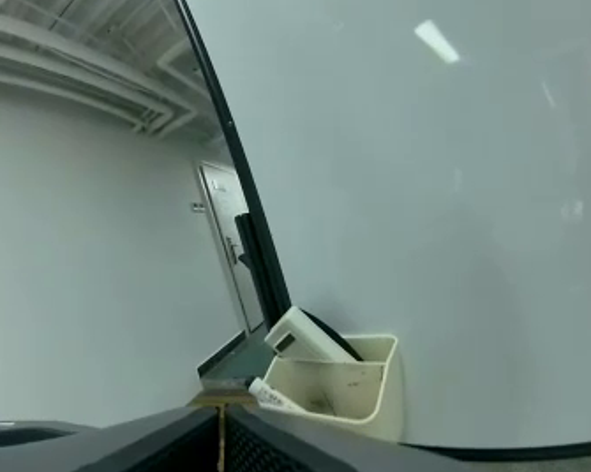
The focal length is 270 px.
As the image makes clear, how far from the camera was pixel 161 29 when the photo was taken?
4.951 ft

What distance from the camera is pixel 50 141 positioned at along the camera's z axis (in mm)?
1157

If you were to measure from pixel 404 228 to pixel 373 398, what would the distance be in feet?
0.510

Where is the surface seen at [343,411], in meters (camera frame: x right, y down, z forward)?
(0.055, 0.169, 0.235)

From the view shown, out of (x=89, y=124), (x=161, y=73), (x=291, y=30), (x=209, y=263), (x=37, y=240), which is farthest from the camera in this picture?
(x=209, y=263)

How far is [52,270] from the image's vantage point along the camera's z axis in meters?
0.979

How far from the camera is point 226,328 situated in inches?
91.83

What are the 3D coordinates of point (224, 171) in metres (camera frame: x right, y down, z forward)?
(-0.889, -0.859, 3.386)

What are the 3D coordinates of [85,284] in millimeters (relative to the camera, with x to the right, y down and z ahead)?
(-1142, 247, 1149)

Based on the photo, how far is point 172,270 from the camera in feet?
6.171

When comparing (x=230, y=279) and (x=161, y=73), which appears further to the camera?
(x=230, y=279)

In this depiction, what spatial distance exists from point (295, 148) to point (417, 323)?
0.697 ft

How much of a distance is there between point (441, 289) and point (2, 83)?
2.148 m

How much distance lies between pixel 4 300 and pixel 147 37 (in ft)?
6.375

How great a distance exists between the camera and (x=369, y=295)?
26.8 centimetres

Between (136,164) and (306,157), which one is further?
(136,164)

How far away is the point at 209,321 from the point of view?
2113mm

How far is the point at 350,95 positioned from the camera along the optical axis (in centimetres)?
25.3

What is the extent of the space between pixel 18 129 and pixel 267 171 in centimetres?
171.4

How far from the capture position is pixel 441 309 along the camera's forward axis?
0.235 metres

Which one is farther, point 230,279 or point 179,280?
point 230,279

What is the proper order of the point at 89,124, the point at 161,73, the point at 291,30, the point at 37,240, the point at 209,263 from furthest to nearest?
the point at 209,263
the point at 161,73
the point at 89,124
the point at 37,240
the point at 291,30

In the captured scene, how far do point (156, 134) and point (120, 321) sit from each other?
5.779ft
